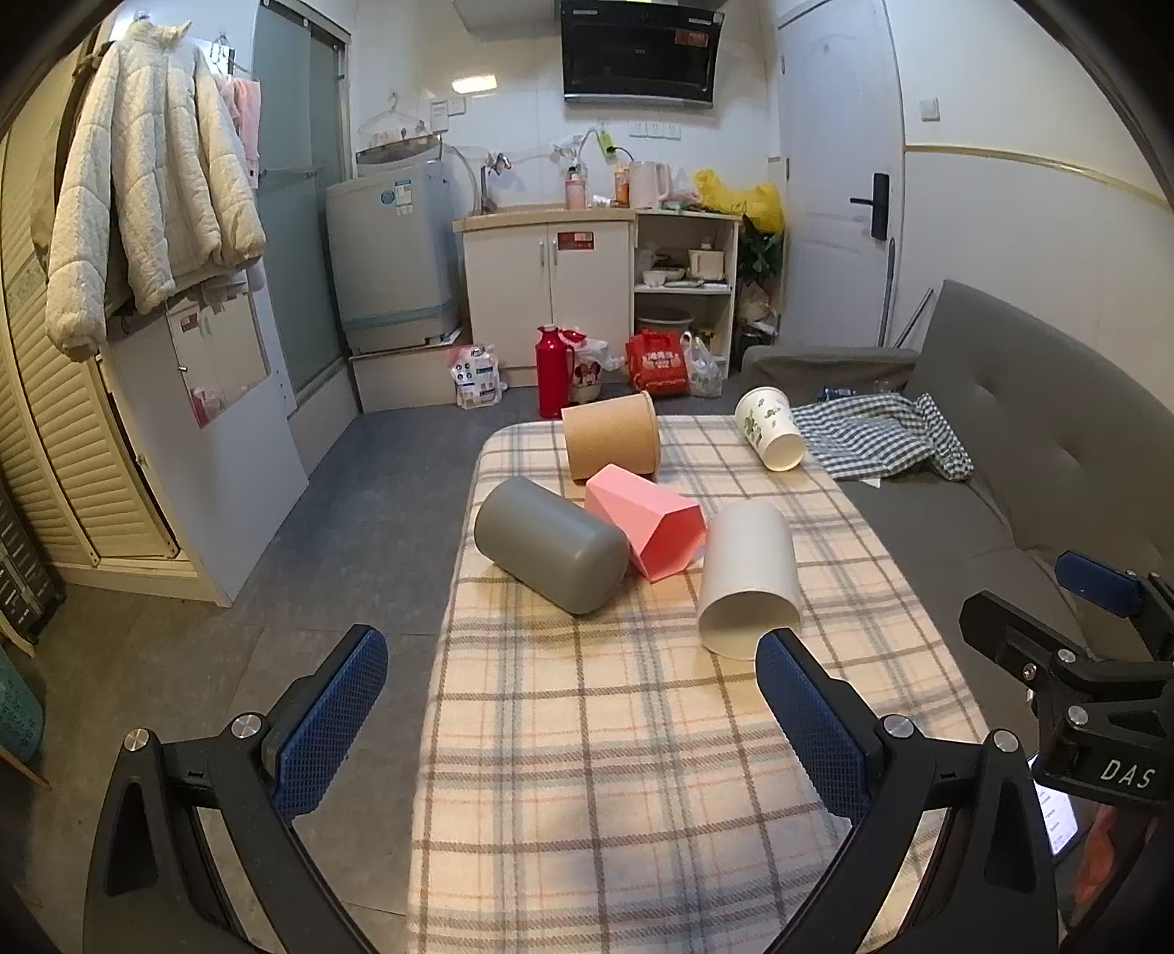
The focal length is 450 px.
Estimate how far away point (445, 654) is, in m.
0.299
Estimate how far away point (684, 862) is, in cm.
17.8
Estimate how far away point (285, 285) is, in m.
1.277
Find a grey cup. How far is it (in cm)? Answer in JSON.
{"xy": [551, 544], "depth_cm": 30.4}
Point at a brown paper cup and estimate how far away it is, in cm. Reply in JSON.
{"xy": [613, 445], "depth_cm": 42.1}
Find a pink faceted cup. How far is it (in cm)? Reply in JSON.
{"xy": [650, 518], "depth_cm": 32.4}
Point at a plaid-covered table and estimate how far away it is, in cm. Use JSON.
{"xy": [624, 771], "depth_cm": 22.7}
